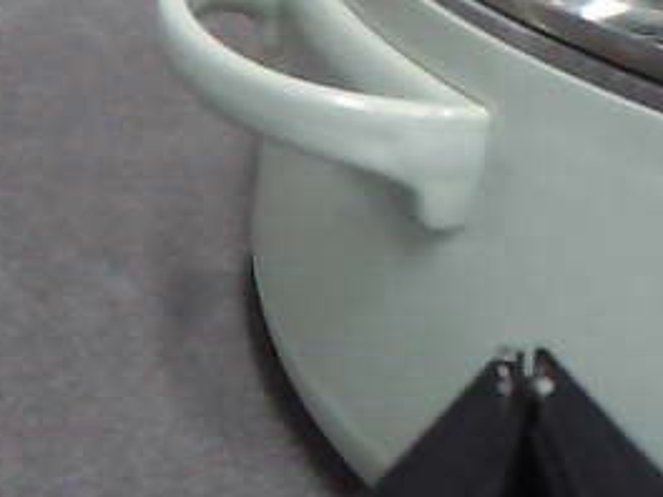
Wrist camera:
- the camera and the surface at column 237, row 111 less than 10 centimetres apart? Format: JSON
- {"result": false}
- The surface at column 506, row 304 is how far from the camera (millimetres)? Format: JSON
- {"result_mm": 210}
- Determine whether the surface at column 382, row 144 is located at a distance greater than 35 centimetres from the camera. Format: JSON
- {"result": false}
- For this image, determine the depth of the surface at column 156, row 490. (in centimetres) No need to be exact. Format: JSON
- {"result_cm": 28}
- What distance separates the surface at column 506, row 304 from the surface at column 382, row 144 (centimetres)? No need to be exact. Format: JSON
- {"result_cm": 4}
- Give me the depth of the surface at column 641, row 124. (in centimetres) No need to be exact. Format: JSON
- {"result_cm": 18}
